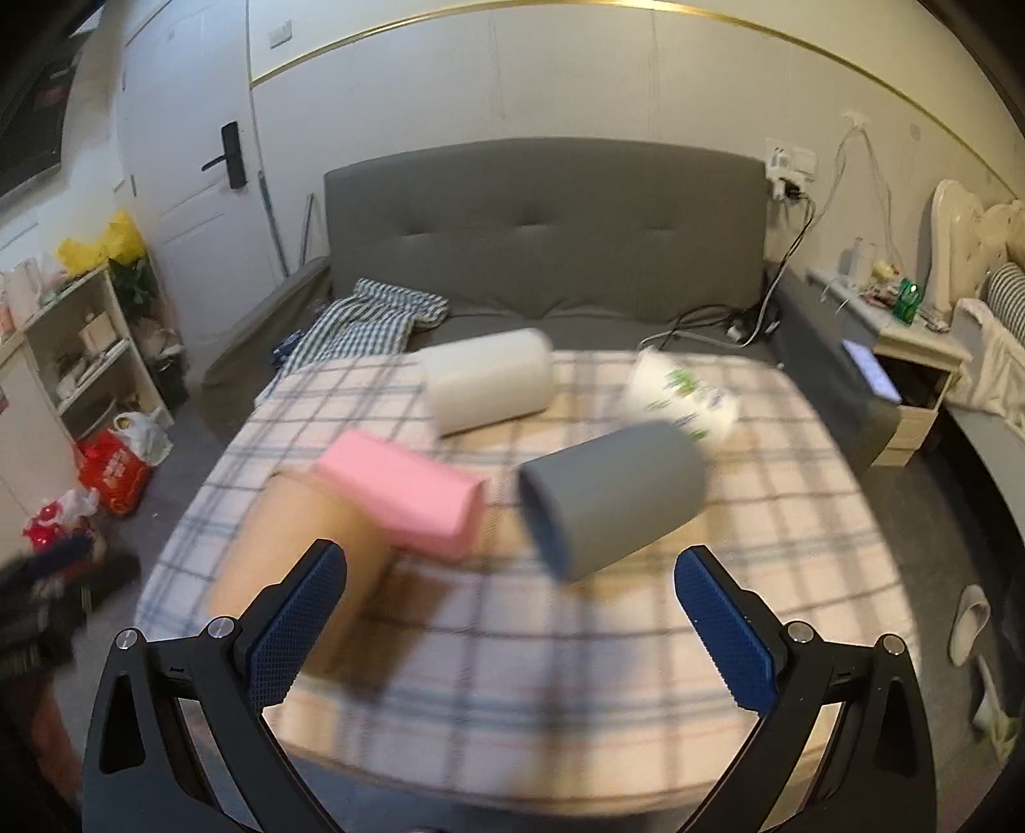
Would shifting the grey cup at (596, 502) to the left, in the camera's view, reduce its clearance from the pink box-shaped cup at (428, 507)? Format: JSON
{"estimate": "yes"}
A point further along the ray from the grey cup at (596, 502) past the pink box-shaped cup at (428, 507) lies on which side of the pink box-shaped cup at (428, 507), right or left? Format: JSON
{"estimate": "left"}
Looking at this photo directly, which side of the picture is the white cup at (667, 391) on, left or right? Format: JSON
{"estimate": "right"}
